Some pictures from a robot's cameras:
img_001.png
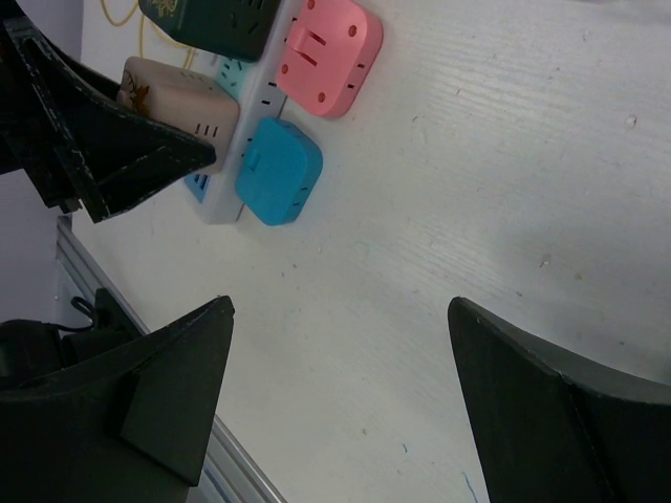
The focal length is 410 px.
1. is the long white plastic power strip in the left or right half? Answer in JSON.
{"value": "left"}
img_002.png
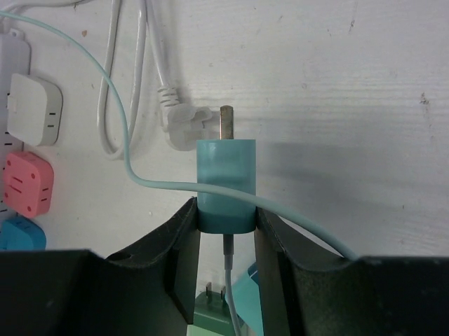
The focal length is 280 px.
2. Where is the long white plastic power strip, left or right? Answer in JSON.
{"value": "left"}
